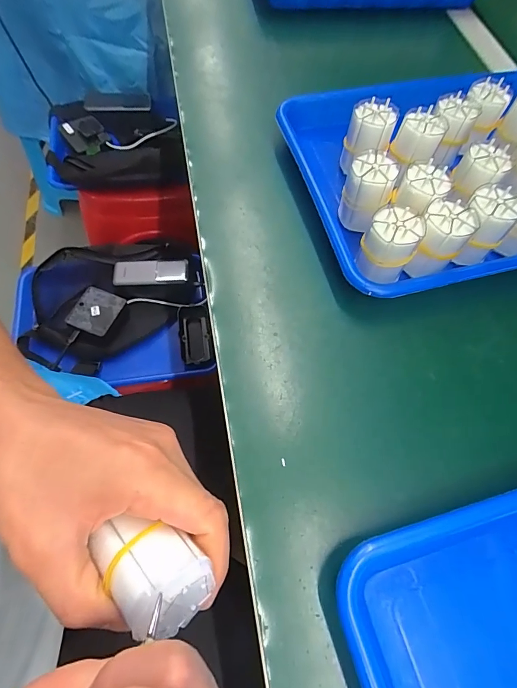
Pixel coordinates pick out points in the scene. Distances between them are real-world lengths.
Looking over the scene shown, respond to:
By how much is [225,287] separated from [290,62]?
0.449m

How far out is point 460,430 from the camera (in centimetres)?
27.6

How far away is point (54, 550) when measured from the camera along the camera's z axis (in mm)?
155

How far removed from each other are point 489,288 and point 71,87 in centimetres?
103.1

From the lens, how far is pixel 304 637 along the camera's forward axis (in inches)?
8.48

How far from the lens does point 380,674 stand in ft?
0.681

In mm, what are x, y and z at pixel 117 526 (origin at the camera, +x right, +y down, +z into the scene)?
(-63, 82, 170)

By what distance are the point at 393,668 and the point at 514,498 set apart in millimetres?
119

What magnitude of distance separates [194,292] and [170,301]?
1.82 inches

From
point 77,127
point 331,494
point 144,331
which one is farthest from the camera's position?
point 77,127

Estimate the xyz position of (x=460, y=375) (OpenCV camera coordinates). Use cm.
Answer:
(15.7, 2.5, 29.3)

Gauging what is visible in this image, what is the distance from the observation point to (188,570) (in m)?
0.157

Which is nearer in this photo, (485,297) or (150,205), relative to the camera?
(485,297)

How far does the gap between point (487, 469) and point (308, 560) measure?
141 mm

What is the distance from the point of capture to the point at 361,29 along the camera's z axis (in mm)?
531

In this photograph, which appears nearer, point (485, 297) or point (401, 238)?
point (401, 238)

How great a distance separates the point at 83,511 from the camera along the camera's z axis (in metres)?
0.161

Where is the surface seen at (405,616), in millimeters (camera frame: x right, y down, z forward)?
(85, 159, 220)

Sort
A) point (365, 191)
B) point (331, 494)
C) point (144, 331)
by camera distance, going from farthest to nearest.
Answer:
point (144, 331), point (365, 191), point (331, 494)

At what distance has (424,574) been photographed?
229mm

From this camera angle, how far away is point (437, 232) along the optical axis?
0.908 feet

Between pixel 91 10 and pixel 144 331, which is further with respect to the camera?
pixel 91 10

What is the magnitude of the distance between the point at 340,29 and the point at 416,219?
42.6cm
